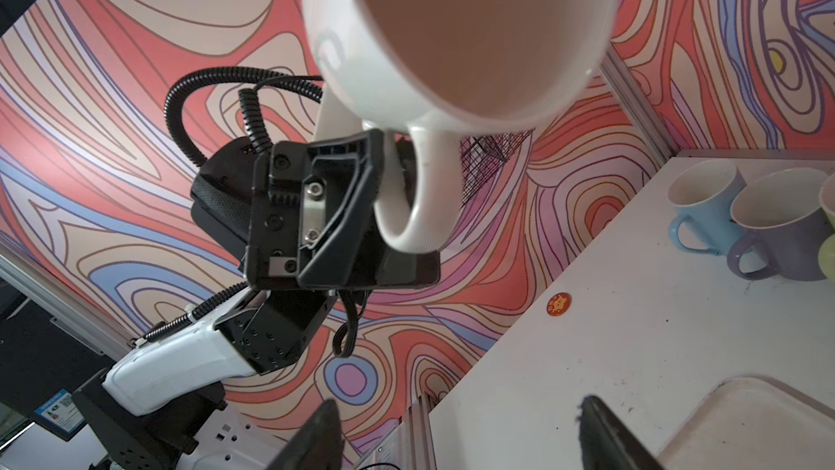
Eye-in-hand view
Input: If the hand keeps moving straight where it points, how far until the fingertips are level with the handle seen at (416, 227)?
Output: Projected onto the approach axis, the distance from the fingertips to the handle seen at (416, 227) comes to 0.025 metres.
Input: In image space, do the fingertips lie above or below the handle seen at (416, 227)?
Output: The fingertips appear below the handle seen at (416, 227) in the photo.
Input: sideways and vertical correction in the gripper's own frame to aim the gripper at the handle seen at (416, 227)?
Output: In the gripper's own frame, pointing the fingers straight at the handle seen at (416, 227) calls for a shift of 0.009 metres to the left and 0.040 metres up.
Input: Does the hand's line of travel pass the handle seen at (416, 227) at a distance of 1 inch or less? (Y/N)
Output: N
